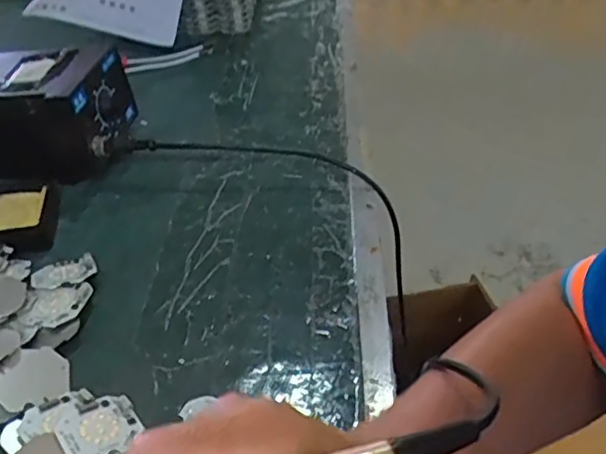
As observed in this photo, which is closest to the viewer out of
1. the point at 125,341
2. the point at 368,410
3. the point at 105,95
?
the point at 368,410

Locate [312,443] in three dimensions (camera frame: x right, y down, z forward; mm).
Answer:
(3, 73, 204)

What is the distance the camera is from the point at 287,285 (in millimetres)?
457

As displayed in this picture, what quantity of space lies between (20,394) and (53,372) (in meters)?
0.026

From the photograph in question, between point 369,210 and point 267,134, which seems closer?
point 369,210

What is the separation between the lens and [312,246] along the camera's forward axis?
0.489 metres

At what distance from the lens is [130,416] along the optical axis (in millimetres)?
371

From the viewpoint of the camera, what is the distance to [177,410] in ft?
1.239

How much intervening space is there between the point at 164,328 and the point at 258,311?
0.068 m

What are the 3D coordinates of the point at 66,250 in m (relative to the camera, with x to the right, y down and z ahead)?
(-0.196, 0.019, 0.493)

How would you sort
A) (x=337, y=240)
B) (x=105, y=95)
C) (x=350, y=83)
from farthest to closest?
(x=350, y=83)
(x=105, y=95)
(x=337, y=240)

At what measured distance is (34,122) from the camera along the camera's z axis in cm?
52.9

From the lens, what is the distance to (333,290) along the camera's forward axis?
45.2 centimetres

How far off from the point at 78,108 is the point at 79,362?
0.236m

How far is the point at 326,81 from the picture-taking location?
69.2cm

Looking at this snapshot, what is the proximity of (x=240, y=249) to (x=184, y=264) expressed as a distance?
0.047 meters

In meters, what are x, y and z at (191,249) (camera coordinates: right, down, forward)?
(-0.091, 0.018, 0.490)

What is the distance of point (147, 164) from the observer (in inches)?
23.15

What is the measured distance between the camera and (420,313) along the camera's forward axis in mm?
1094

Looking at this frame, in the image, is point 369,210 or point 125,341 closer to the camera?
point 125,341

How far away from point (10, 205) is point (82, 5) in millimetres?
320

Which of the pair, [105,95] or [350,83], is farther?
[350,83]

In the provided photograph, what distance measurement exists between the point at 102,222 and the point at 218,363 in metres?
0.187
